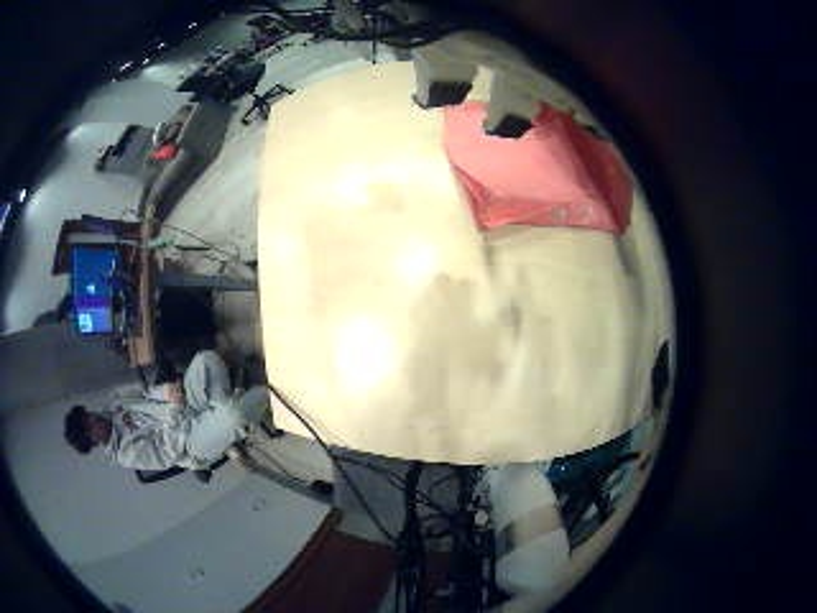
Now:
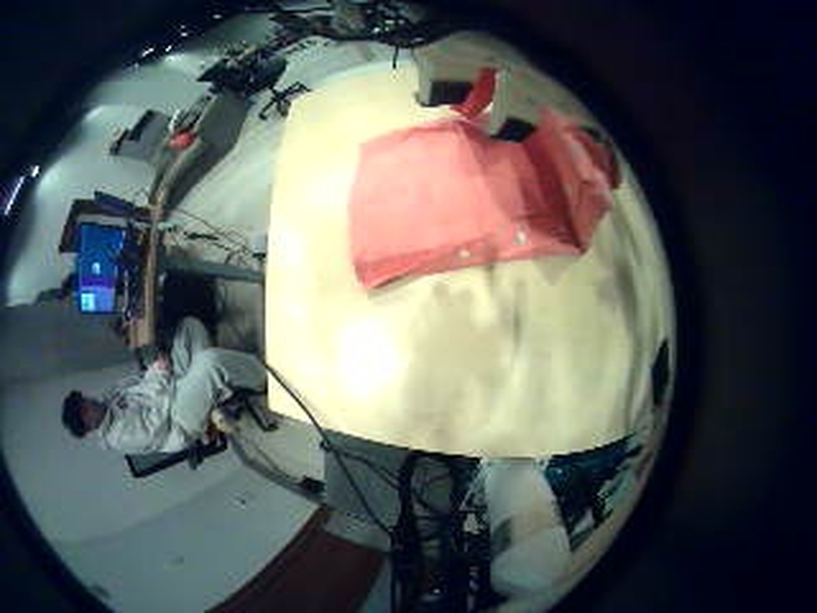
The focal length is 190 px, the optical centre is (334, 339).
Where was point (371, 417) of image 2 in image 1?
[372, 427]
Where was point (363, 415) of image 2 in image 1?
[366, 426]
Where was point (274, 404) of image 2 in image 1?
[279, 423]
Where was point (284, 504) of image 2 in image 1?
[297, 508]
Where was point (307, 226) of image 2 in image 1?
[294, 238]
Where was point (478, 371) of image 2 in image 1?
[479, 377]
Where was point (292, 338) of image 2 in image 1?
[289, 353]
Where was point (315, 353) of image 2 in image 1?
[313, 368]
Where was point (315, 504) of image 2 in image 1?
[327, 506]
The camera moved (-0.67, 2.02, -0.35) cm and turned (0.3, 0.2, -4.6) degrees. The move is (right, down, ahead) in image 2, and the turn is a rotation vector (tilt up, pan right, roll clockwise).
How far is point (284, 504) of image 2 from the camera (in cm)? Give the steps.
Same point in image 1: (297, 508)
Lens distortion: too large to triangulate
Depth by eye ≈ 114.7 cm
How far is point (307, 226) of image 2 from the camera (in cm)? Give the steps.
Same point in image 1: (294, 238)
Lens distortion: too large to triangulate
Depth by eye ≈ 26.8 cm
